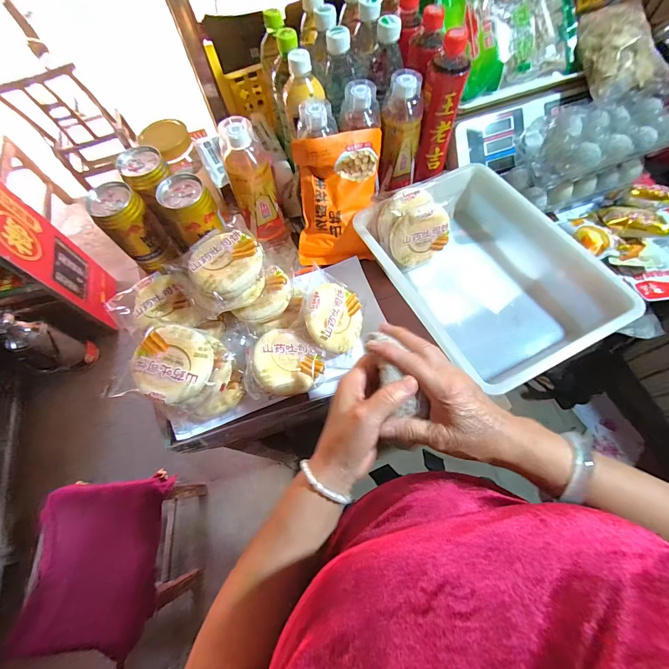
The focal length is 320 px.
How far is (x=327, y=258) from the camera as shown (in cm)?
55.0

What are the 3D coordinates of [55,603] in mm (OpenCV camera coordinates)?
(-606, 584, 704)

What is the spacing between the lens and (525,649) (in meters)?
0.147

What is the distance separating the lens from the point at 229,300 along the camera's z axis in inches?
16.32

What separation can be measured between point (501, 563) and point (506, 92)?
71.4cm

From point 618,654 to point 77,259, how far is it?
6.056ft

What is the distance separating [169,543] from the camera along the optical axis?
1.059 metres

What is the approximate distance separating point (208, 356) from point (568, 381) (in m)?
1.281

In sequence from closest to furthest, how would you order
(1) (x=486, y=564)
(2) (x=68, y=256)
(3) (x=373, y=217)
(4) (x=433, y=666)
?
(4) (x=433, y=666) < (1) (x=486, y=564) < (3) (x=373, y=217) < (2) (x=68, y=256)

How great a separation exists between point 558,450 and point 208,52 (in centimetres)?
83.4

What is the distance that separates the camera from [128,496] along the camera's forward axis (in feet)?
2.707

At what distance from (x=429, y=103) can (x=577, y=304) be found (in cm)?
37.8

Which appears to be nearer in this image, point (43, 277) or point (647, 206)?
point (647, 206)

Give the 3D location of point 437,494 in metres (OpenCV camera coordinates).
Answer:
(0.090, 0.139, 0.282)

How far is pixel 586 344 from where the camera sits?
0.391 metres

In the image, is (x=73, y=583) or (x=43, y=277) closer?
(x=73, y=583)

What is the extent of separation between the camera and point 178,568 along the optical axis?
1.062 m

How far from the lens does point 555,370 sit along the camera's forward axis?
1.191 m

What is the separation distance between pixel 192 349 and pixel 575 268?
525mm

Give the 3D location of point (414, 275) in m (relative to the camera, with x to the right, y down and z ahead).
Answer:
(0.131, -0.097, 0.531)

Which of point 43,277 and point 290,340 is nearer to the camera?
point 290,340

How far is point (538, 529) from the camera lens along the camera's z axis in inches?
7.91

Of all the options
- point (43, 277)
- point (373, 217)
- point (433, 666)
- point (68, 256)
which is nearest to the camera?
point (433, 666)
